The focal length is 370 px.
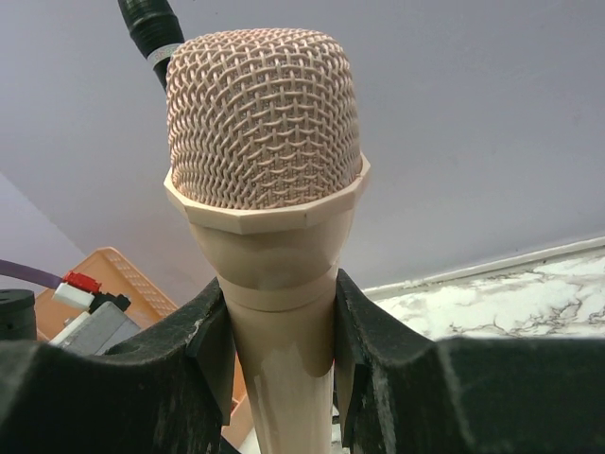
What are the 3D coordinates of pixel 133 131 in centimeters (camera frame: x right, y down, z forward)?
(-27.2, -15.5, 58.3)

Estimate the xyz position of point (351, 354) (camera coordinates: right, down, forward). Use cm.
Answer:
(1.0, 2.7, 8.2)

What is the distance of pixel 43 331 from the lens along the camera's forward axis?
0.602 m

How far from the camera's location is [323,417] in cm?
13.1

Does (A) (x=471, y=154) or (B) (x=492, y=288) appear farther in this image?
(B) (x=492, y=288)

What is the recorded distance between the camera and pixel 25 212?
0.727m

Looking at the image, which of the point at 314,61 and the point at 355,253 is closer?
the point at 314,61

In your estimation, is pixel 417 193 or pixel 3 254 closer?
pixel 417 193

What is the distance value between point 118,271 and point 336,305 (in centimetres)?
68.9

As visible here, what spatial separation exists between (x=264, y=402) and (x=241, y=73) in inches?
4.04

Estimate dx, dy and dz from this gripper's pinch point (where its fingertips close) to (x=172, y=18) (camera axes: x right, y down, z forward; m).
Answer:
(-0.112, -0.206, 0.175)

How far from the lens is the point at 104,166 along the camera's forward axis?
2.109 feet

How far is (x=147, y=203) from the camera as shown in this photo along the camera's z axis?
670mm

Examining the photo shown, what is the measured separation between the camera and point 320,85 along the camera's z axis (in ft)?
0.250

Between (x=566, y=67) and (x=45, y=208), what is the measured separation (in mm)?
897

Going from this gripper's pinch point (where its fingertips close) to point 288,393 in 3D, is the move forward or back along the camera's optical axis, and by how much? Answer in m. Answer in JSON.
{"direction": "back", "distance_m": 0.031}

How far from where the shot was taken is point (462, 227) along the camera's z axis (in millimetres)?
539

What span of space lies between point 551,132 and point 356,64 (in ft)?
0.809

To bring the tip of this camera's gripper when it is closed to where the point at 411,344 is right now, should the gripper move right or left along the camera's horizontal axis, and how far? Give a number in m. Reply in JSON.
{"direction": "right", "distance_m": 0.027}

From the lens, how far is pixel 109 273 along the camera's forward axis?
0.690 m

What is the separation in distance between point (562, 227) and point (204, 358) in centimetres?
56.2

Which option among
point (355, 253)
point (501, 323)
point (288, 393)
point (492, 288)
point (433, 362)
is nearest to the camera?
point (433, 362)

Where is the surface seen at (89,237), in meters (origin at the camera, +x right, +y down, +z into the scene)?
(-0.453, 0.017, 0.771)

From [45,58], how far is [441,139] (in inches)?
22.96

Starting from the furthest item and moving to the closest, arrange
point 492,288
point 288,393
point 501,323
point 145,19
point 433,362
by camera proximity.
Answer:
point 492,288 → point 501,323 → point 145,19 → point 288,393 → point 433,362

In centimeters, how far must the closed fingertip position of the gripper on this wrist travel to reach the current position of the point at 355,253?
47.6

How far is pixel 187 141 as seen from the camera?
0.079 metres
